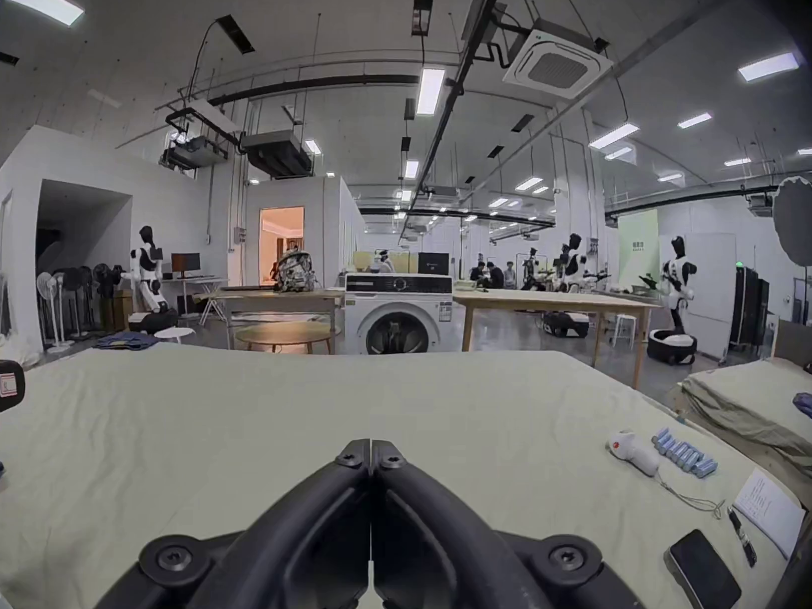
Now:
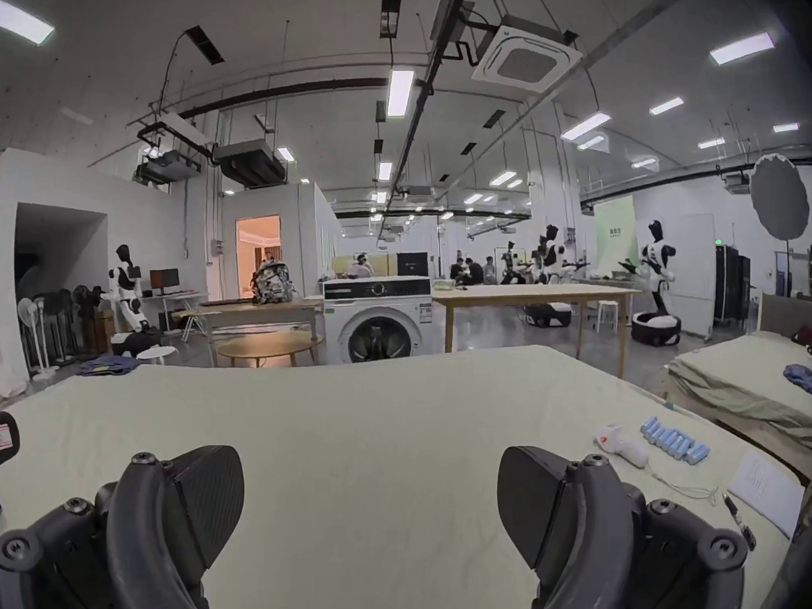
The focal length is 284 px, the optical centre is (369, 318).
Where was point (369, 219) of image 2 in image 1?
[392, 216]
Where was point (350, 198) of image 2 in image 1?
[375, 194]
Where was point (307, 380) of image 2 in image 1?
[325, 368]
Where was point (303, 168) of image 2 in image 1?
[330, 162]
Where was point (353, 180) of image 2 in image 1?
[379, 177]
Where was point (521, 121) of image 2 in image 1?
[549, 127]
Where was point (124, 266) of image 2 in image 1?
[146, 247]
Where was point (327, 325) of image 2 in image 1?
[346, 317]
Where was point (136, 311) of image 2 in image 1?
[156, 292]
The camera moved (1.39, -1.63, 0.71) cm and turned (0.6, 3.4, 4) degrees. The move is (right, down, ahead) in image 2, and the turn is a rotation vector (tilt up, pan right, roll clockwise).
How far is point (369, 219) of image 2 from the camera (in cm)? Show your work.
Same point in image 1: (392, 216)
Lens distortion: small
Corrected for the turn = (392, 216) rotated by (-0.6, -3.4, -4) degrees = (368, 219)
Parallax in x = 368 - 369 = -1 px, too small to triangulate
Depth ≈ 816.6 cm
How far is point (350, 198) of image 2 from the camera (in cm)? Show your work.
Same point in image 1: (375, 194)
Lens distortion: small
Corrected for the turn = (375, 194) rotated by (-0.6, -3.4, -4) degrees = (350, 198)
Parallax in x = 350 - 350 = 0 px, too small to triangulate
Depth ≈ 829.7 cm
